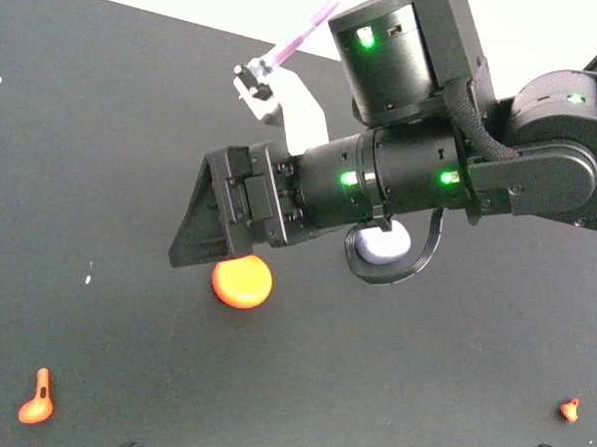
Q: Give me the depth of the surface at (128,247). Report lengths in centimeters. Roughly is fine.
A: Estimated at 37 centimeters.
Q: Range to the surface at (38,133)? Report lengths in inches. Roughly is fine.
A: It's roughly 16 inches from the lens.
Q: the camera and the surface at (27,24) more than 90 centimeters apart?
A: nope
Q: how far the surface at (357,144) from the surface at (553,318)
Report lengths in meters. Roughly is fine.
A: My estimate is 0.40 meters.
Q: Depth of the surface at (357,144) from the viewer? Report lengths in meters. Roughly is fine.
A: Depth: 0.26 meters.
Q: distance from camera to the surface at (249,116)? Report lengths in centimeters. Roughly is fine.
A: The camera is 52 centimeters from the surface at (249,116).
